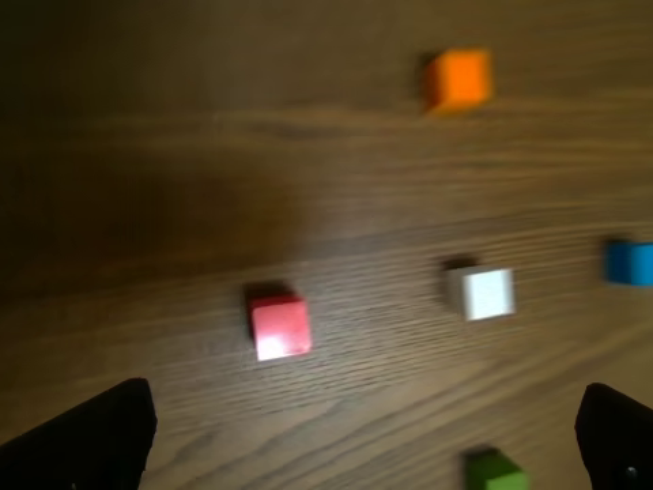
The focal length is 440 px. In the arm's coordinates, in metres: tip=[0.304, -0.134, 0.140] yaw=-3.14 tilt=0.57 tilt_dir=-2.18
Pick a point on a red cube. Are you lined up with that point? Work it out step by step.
Red cube: at (280, 317)
Spot straight below the gripper: (287, 315)
Offset right in the picture: about -0.003 m
Offset up in the picture: about -0.001 m
Picture right, in the arm's axes = (cos(yaw), sin(yaw)) = (cos(-3.14), sin(-3.14)) = (-1.000, -0.002)
Picture up, in the arm's axes = (-sin(yaw), cos(yaw)) = (0.002, -1.000)
Move = offset right * picture right + offset up * picture up = -0.003 * (-1.000, -0.002) + (-0.001) * (0.002, -1.000) = (0.003, 0.001) m
Goal = tip + move = (0.304, -0.134) + (0.003, 0.001) = (0.307, -0.133) m
Length of the move = sqrt(0.003^2 + 0.001^2) = 0.003 m
Lined up (within 0.02 m)? 0.003 < 0.02, so yes
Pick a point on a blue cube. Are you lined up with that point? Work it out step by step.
Blue cube: at (637, 260)
Spot straight below the gripper: (287, 315)
Offset right in the picture: about 0.220 m
Offset up in the picture: about 0.029 m
Picture right, in the arm's axes = (cos(yaw), sin(yaw)) = (cos(-3.14), sin(-3.14)) = (-1.000, -0.002)
Picture up, in the arm's axes = (-sin(yaw), cos(yaw)) = (0.002, -1.000)
Move = offset right * picture right + offset up * picture up = 0.220 * (-1.000, -0.002) + 0.029 * (0.002, -1.000) = (-0.220, -0.029) m
Goal = tip + move = (0.304, -0.134) + (-0.220, -0.029) = (0.084, -0.163) m
Length of the move = sqrt((-0.220)^2 + (-0.029)^2) = 0.222 m
Lined up (within 0.02 m)? 0.222 >= 0.02, so no
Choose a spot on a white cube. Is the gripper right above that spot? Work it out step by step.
White cube: at (480, 285)
Spot straight below the gripper: (287, 315)
Offset right in the picture: about 0.109 m
Offset up in the picture: about 0.014 m
Picture right, in the arm's axes = (cos(yaw), sin(yaw)) = (cos(-3.14), sin(-3.14)) = (-1.000, -0.002)
Picture up, in the arm's axes = (-sin(yaw), cos(yaw)) = (0.002, -1.000)
Move = offset right * picture right + offset up * picture up = 0.109 * (-1.000, -0.002) + 0.014 * (0.002, -1.000) = (-0.109, -0.014) m
Goal = tip + move = (0.304, -0.134) + (-0.109, -0.014) = (0.195, -0.148) m
Length of the move = sqrt((-0.109)^2 + (-0.014)^2) = 0.110 m
Lined up (within 0.02 m)? 0.110 >= 0.02, so no
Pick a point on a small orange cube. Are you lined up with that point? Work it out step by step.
Small orange cube: at (459, 70)
Spot straight below the gripper: (287, 315)
Offset right in the picture: about 0.089 m
Offset up in the picture: about 0.131 m
Picture right, in the arm's axes = (cos(yaw), sin(yaw)) = (cos(-3.14), sin(-3.14)) = (-1.000, -0.002)
Picture up, in the arm's axes = (-sin(yaw), cos(yaw)) = (0.002, -1.000)
Move = offset right * picture right + offset up * picture up = 0.089 * (-1.000, -0.002) + 0.131 * (0.002, -1.000) = (-0.089, -0.131) m
Goal = tip + move = (0.304, -0.134) + (-0.089, -0.131) = (0.215, -0.265) m
Length of the move = sqrt((-0.089)^2 + (-0.131)^2) = 0.158 m
Lined up (within 0.02 m)? 0.158 >= 0.02, so no
